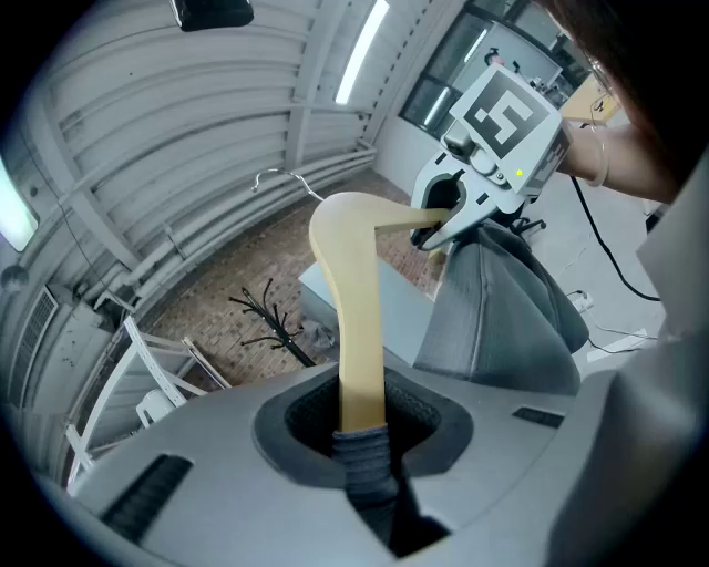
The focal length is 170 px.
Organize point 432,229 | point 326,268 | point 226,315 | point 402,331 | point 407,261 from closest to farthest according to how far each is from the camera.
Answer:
point 326,268 → point 432,229 → point 402,331 → point 226,315 → point 407,261

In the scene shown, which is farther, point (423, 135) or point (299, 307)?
point (423, 135)

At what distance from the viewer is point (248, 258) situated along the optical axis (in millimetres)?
1452

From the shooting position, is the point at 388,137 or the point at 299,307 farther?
the point at 388,137

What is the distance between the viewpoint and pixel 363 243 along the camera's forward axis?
0.109m

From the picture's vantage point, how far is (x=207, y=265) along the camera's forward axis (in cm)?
126.4

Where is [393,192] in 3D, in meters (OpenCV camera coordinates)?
(0.746, -1.785, 3.052)

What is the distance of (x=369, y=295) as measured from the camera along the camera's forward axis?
9.6 centimetres

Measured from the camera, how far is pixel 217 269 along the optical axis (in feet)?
4.227

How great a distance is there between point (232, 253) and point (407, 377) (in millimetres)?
1849

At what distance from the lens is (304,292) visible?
1.013 m

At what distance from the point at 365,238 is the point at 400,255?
222.6 cm

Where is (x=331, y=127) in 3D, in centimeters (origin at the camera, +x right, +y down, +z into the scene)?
(-36.1, -227.9, 194.2)

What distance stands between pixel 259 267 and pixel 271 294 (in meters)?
0.301

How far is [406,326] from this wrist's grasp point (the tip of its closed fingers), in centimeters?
95.3

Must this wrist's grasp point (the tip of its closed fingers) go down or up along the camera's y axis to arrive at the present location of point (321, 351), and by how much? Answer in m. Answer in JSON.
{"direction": "down", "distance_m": 0.320}

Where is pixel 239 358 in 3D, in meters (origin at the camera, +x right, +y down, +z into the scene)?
(-0.899, 0.593, 1.075)

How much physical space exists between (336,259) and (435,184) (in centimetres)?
15.2

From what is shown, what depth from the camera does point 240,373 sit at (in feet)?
3.380

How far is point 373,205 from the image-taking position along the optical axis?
0.126 meters

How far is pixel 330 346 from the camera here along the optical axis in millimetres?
858

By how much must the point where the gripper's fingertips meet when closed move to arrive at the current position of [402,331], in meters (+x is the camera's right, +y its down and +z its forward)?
(0.271, 0.248, 0.855)

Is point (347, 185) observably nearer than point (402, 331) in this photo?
No

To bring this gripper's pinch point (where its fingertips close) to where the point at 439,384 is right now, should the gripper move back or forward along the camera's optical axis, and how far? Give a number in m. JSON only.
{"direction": "back", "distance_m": 0.038}

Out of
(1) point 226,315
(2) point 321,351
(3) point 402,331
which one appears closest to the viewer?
(2) point 321,351

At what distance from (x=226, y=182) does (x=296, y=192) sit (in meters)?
0.800

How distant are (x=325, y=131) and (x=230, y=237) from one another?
1951mm
